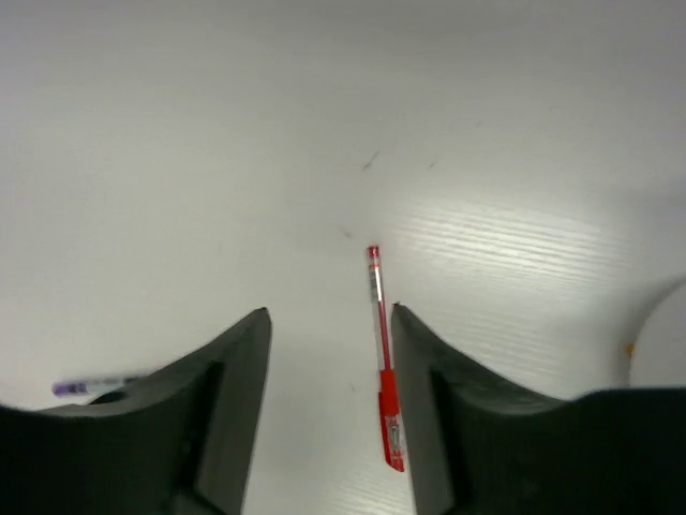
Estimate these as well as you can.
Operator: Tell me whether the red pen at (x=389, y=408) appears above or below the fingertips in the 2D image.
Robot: Below.
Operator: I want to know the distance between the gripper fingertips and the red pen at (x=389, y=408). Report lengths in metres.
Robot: 0.157 m.
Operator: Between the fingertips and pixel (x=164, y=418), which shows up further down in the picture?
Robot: Pixel (x=164, y=418).
